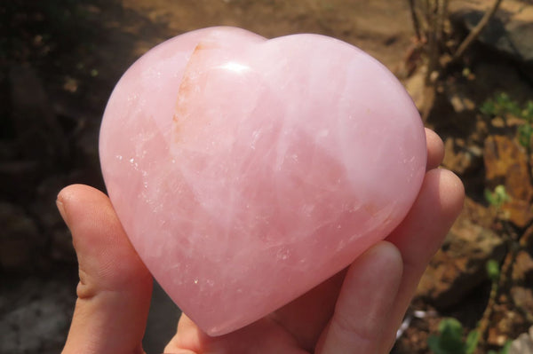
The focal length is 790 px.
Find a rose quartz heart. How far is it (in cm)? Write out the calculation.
Position in the image: (257, 166)
Opposite edges: (113, 203), (419, 121)
Size in the image = sqrt((419 - 113)^2 + (203 - 121)^2) = 317 px
Physical size: about 10.0 cm
Distance from the camera = focal length * physical size / size in the image = 790 * 10.0 / 317 = 24.9 cm
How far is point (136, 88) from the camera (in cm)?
26.2
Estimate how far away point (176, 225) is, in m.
0.250
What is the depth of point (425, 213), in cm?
25.7
